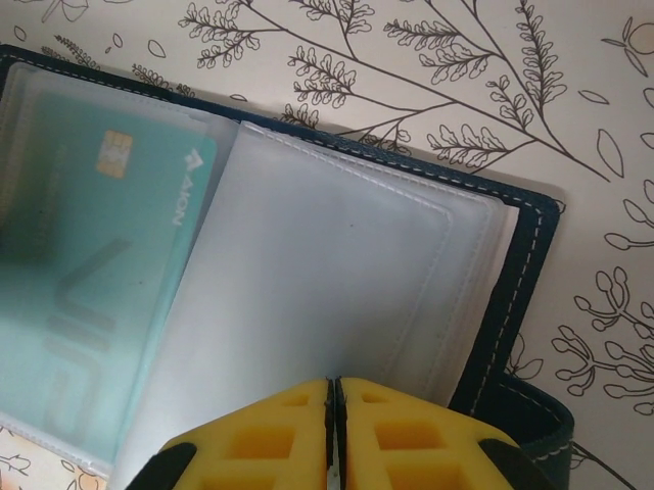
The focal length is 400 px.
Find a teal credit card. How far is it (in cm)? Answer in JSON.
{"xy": [103, 189], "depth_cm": 10.6}
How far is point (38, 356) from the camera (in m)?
0.109
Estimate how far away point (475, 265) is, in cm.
8.9
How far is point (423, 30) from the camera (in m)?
0.096
